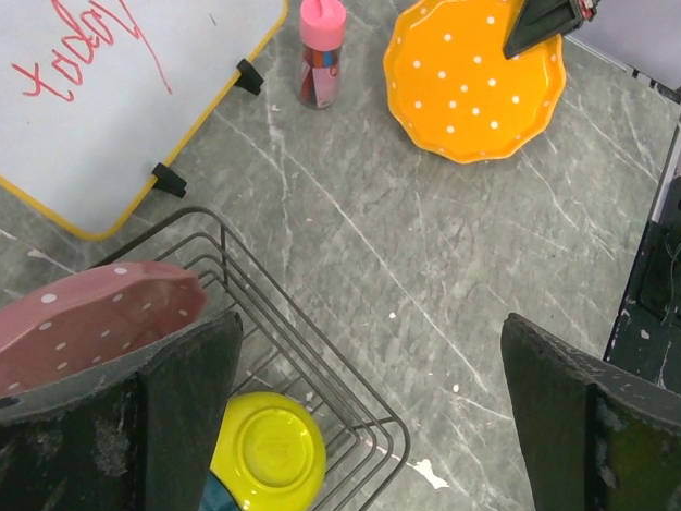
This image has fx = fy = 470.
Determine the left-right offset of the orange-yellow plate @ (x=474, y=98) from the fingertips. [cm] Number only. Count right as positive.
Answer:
+9.8
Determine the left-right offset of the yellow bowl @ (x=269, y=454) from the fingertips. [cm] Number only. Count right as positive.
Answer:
-7.8
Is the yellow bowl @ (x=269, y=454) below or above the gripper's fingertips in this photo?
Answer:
below
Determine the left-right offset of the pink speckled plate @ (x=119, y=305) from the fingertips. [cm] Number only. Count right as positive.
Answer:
-15.3
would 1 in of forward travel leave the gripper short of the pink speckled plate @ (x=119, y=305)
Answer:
yes
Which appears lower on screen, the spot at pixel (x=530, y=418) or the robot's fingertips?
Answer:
the spot at pixel (x=530, y=418)
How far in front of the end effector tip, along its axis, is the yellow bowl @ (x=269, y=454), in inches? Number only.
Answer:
0.9
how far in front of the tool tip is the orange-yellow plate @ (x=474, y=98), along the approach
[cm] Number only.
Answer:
39.2
